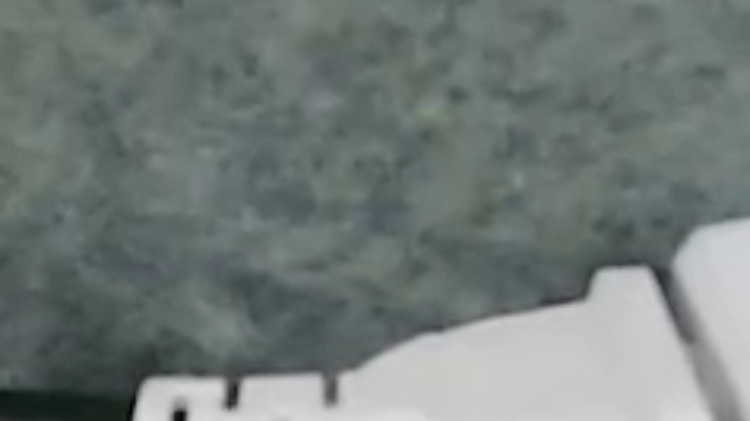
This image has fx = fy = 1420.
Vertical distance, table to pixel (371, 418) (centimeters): 1.6
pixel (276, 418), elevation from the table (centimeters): 1.5
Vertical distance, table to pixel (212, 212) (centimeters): 0.0
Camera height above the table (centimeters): 9.8
